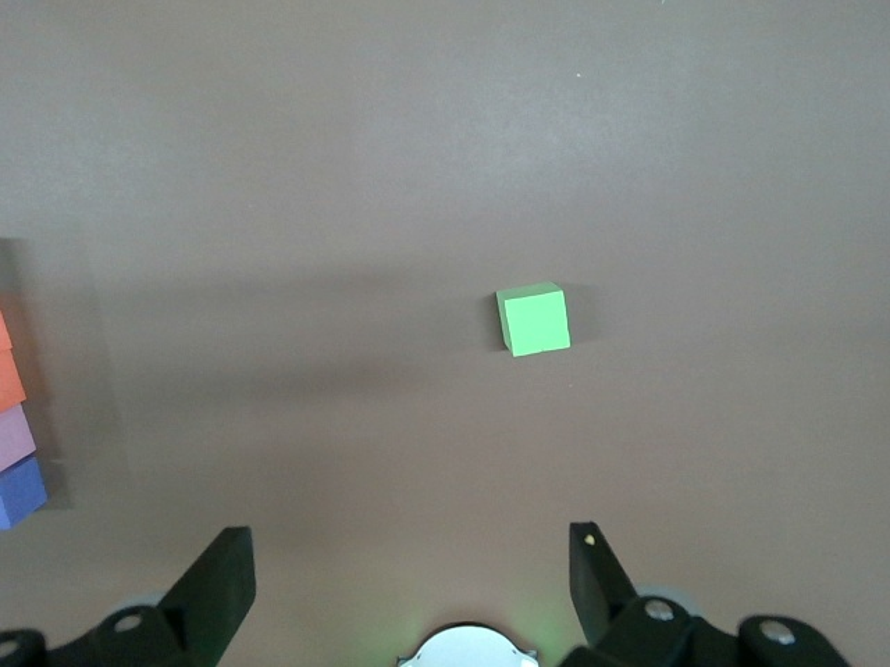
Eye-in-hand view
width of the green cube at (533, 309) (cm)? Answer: 6.5 centimeters
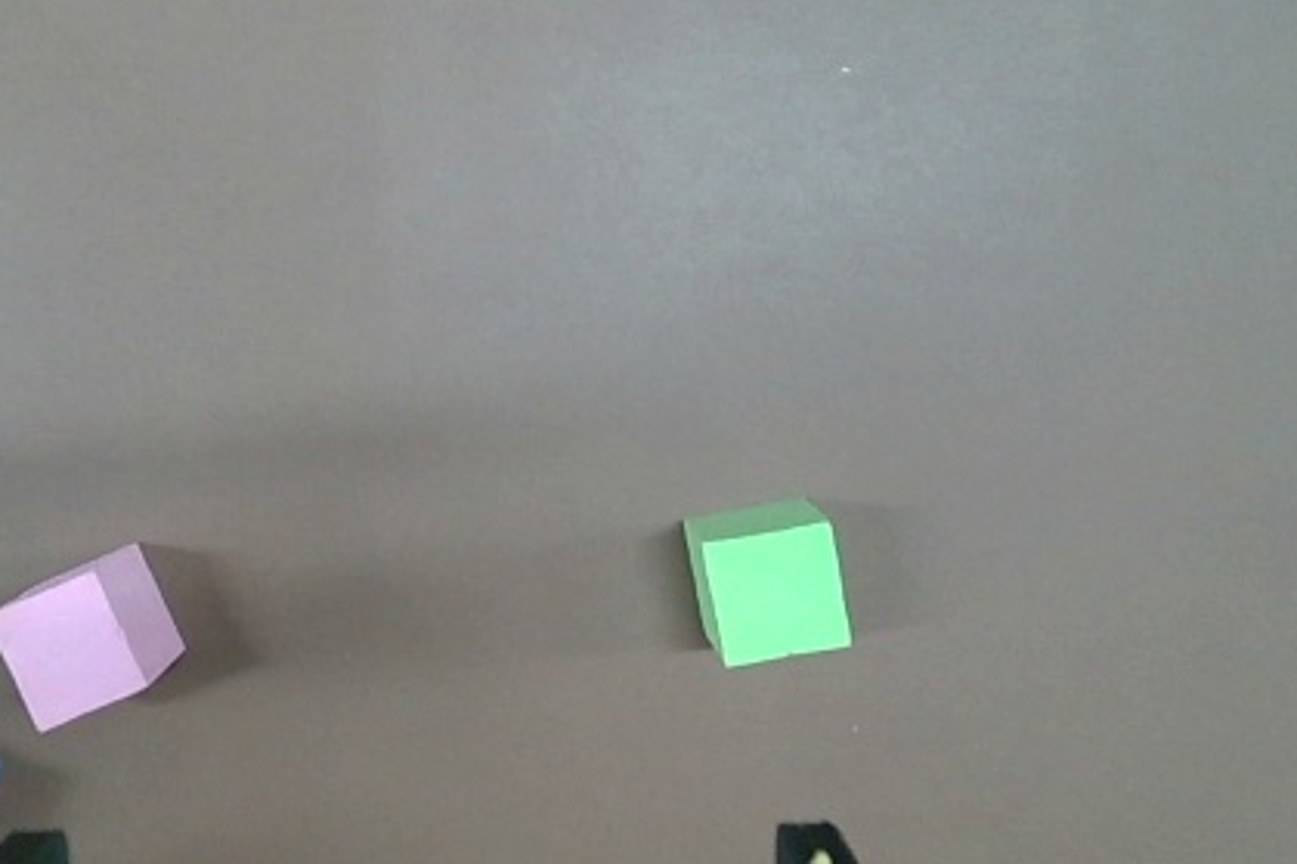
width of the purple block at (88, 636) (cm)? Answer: 7.4 centimeters
